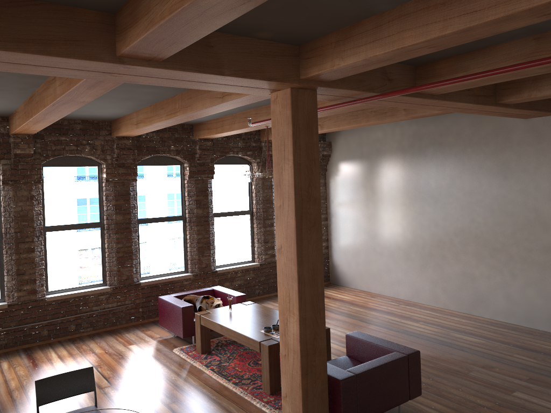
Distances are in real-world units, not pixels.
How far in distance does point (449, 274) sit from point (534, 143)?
2.58 m

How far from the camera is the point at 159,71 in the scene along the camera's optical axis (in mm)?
3219

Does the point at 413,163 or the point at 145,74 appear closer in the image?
the point at 145,74

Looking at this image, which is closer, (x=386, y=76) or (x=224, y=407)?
(x=386, y=76)

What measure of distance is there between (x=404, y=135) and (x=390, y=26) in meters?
5.95

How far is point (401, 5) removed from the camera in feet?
9.80

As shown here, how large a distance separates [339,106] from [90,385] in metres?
3.23

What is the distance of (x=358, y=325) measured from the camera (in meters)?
7.49

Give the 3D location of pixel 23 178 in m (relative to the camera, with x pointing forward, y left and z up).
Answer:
(7.00, 3.70, 0.09)

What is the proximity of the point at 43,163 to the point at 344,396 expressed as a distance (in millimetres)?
5708

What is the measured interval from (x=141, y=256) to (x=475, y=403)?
18.4 feet

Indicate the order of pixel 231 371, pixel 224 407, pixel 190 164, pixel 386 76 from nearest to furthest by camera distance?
1. pixel 386 76
2. pixel 224 407
3. pixel 231 371
4. pixel 190 164

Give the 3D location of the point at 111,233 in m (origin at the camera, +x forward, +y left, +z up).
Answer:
(7.81, 2.68, -0.80)

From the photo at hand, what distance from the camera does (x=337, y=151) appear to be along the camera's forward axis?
10.2 m

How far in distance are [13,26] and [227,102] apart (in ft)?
7.79

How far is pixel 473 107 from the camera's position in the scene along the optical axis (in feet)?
18.1

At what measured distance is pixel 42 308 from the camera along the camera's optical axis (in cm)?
717

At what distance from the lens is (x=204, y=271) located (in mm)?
8752

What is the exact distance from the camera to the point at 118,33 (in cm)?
290

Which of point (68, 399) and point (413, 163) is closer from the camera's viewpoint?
point (68, 399)

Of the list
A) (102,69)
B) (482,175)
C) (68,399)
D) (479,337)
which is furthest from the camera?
(482,175)

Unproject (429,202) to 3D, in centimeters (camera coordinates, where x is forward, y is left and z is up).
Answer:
(839, -271, -32)

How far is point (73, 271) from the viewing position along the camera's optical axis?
7.59 metres
